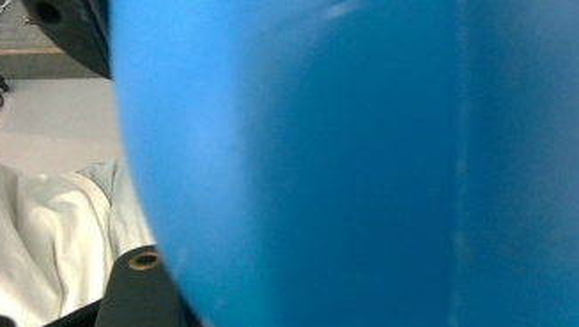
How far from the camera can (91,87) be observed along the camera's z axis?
1.268 metres

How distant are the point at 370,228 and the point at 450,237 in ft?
0.034

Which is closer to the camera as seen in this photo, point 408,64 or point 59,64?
point 408,64

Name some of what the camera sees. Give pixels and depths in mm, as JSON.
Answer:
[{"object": "blue bottle", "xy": [392, 159], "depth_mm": 48}]

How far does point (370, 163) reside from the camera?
0.048 meters

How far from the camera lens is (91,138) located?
3.857 feet

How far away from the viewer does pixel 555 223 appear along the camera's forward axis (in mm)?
49

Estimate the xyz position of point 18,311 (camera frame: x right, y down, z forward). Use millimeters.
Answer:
(-238, 131, 345)

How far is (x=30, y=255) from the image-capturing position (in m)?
0.379

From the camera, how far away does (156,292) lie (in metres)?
0.074

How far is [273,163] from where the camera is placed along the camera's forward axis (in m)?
0.050

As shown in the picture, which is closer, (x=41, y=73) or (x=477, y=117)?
(x=477, y=117)

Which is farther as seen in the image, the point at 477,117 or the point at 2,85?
the point at 2,85

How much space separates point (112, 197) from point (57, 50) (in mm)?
1162

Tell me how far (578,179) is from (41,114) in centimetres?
146.6

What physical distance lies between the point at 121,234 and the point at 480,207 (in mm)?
449

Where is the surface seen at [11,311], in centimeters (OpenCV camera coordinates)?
(-24.1, 12.9, 34.0)

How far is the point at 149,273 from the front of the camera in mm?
80
